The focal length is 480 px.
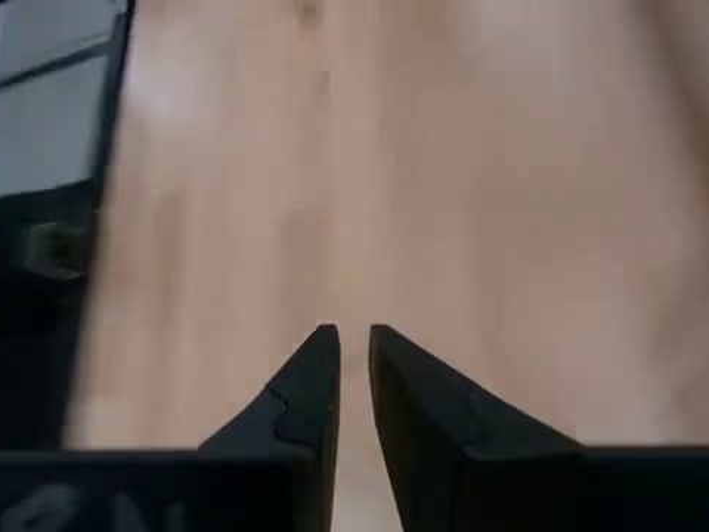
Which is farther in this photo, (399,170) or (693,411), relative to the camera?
(399,170)

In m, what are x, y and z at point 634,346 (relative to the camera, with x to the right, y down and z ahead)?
(0.165, 0.048, 0.295)

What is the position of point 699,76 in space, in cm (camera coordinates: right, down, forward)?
(20.3, -11.2, 29.6)

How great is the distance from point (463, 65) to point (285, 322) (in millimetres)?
250

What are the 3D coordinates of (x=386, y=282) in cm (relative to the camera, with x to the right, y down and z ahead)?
(2.2, 1.2, 34.8)

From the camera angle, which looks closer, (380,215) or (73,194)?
(380,215)

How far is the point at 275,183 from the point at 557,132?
220mm

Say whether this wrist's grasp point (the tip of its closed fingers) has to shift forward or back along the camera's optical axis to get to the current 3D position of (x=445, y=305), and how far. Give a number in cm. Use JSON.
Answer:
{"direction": "forward", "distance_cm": 22.2}

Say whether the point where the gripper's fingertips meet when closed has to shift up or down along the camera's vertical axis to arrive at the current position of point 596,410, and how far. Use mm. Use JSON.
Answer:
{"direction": "down", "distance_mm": 66}

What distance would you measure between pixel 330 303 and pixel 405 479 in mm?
269

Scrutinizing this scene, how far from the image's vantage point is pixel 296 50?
446mm

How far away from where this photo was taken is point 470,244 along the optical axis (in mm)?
342

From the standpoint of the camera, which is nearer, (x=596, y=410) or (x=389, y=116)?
(x=596, y=410)

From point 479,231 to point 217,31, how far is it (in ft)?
1.143

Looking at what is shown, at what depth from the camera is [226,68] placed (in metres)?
0.464

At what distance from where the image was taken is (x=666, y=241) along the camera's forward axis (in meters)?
0.310

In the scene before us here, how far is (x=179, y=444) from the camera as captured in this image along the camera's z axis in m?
0.347

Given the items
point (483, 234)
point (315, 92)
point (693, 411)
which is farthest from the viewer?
point (315, 92)

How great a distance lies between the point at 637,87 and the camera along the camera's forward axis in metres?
0.347

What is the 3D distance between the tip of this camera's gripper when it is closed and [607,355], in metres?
0.242

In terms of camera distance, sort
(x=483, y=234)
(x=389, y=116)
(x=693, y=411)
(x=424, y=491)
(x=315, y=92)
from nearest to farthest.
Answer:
(x=424, y=491) < (x=693, y=411) < (x=483, y=234) < (x=389, y=116) < (x=315, y=92)

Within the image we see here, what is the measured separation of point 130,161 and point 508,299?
0.373m

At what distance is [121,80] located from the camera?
1.647 ft

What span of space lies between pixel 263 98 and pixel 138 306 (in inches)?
8.68

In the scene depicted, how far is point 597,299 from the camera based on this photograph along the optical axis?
0.309 meters

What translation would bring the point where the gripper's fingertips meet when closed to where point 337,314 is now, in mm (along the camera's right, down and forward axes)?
(-14, 16, 239)

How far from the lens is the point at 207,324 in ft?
1.228
